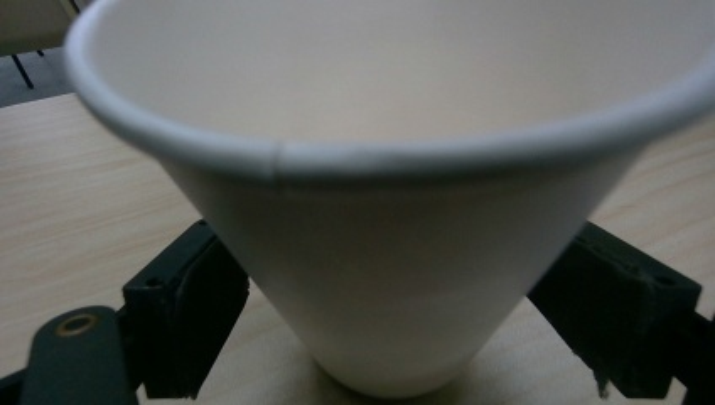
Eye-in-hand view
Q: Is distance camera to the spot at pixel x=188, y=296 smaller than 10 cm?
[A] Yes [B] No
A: A
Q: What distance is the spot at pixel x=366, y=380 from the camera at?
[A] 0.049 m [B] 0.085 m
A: B
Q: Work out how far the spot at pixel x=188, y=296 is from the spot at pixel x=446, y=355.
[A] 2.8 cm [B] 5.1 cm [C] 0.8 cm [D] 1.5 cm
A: B
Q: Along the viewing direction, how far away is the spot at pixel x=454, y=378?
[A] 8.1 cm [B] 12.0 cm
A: B
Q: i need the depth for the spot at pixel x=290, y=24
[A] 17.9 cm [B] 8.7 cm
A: B
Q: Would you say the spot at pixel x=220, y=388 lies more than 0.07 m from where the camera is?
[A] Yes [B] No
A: A
